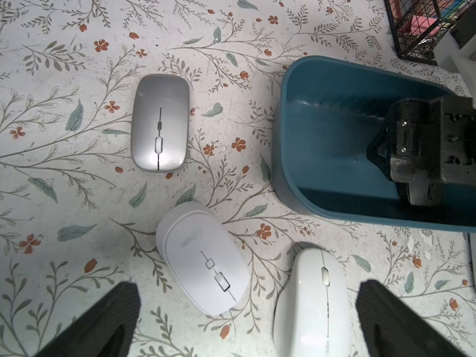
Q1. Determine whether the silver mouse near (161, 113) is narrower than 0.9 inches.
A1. no

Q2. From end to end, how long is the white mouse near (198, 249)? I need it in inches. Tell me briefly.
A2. Looks like 3.8 inches.

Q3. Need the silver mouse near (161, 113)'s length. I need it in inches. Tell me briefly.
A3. About 4.1 inches, I think.

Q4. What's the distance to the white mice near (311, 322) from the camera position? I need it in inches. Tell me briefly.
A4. 7.9 inches, roughly.

